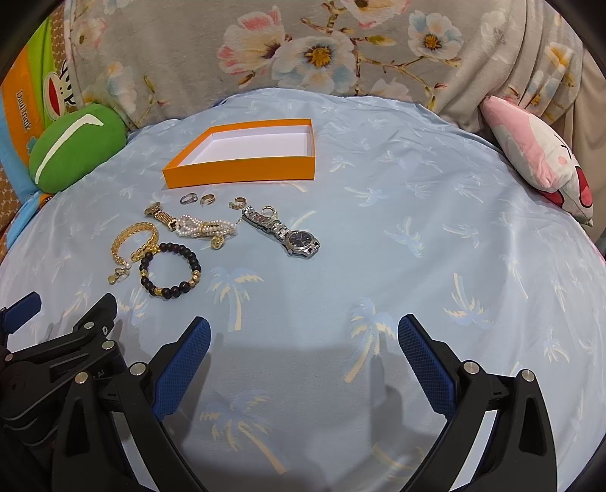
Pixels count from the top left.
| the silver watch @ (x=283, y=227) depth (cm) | 20 |
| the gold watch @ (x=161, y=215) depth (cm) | 23 |
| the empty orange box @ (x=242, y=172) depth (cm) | 27 |
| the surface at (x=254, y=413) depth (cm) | 11 |
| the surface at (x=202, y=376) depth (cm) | 12 |
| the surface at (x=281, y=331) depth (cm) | 14 |
